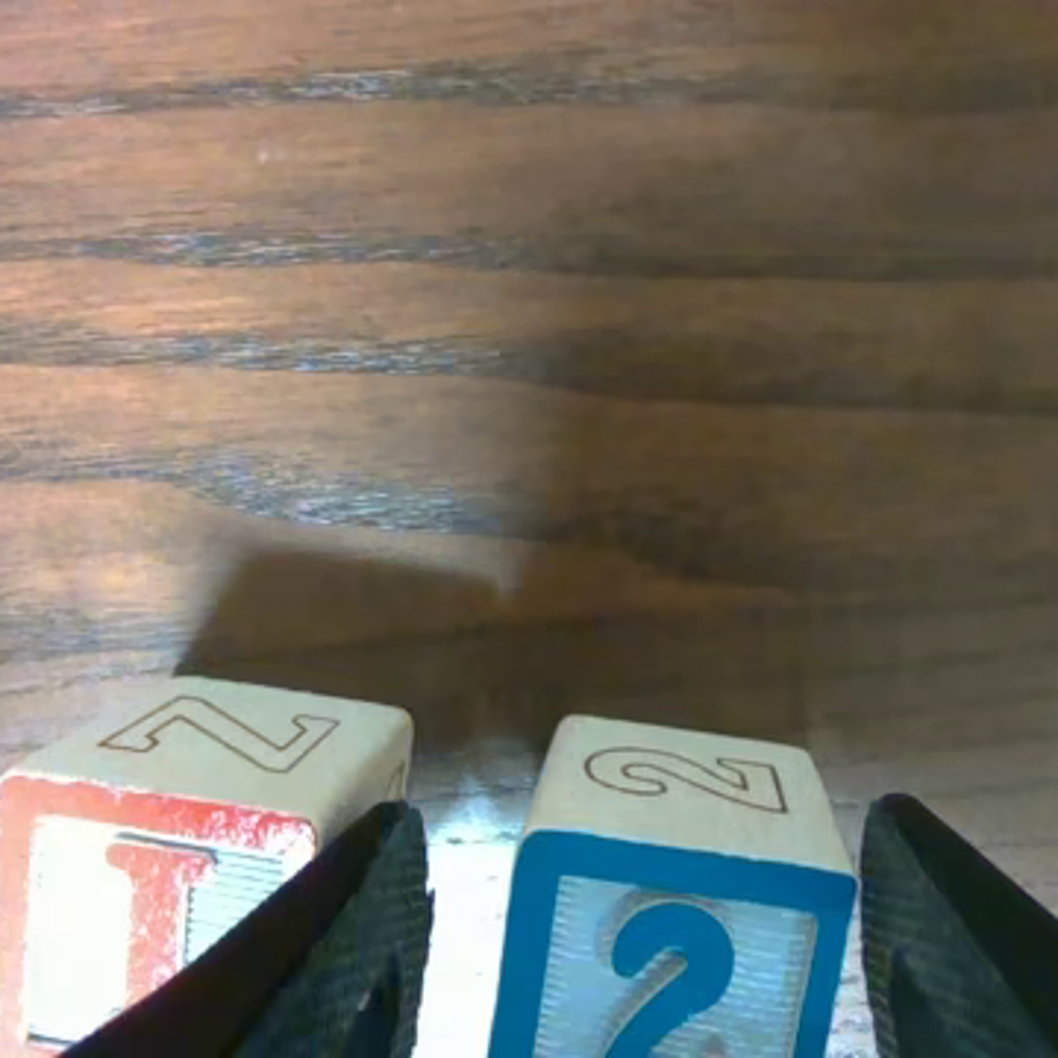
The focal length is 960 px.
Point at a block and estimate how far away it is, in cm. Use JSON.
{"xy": [683, 883], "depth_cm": 8.1}
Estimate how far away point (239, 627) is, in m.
0.11
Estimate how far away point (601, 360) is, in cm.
10.7
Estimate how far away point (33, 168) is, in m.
0.11
